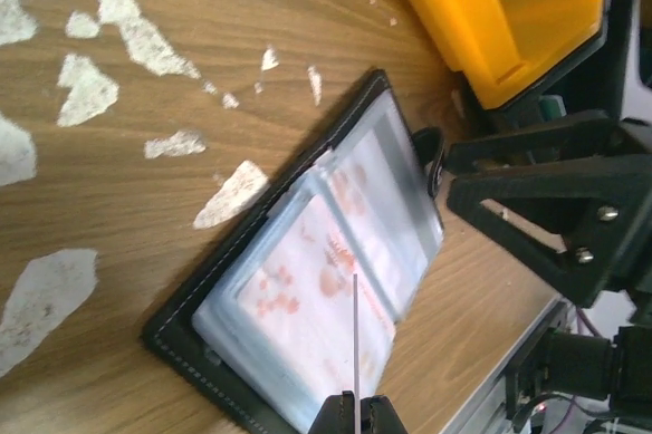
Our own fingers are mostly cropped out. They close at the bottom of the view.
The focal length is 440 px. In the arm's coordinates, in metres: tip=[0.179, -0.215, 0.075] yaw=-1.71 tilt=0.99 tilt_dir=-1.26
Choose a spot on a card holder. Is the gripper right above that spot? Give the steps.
Card holder: at (170, 336)
Spot straight below the gripper: (190, 371)
Offset right in the image ≈ -0.006 m
Offset up in the image ≈ 0.012 m
Image right, in the arm's axes = (cos(yaw), sin(yaw)) = (cos(-1.71), sin(-1.71)) = (-0.139, -0.990)
Image up, in the arm's axes = (-sin(yaw), cos(yaw)) = (0.990, -0.139)
Move = offset right × image right + offset up × image up = -0.006 × (-0.139, -0.990) + 0.012 × (0.990, -0.139) = (0.013, 0.004) m
Goal = tip + move = (0.179, -0.215) + (0.013, 0.004) = (0.192, -0.211) m
Distance to move = √(0.013² + 0.004²) = 0.014 m
Lined up (within 0.02 m)? 0.014 < 0.02, so yes
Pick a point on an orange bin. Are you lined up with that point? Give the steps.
Orange bin: at (505, 38)
Spot straight below the gripper: (190, 371)
Offset right in the image ≈ 0.152 m
Offset up in the image ≈ 0.138 m
Image right, in the arm's axes = (cos(yaw), sin(yaw)) = (cos(-1.71), sin(-1.71)) = (-0.139, -0.990)
Image up, in the arm's axes = (-sin(yaw), cos(yaw)) = (0.990, -0.139)
Move = offset right × image right + offset up × image up = 0.152 × (-0.139, -0.990) + 0.138 × (0.990, -0.139) = (0.115, -0.170) m
Goal = tip + move = (0.179, -0.215) + (0.115, -0.170) = (0.294, -0.385) m
Distance to move = √(0.115² + (-0.170)²) = 0.205 m
Lined up (within 0.02 m)? 0.205 ≥ 0.02, so no
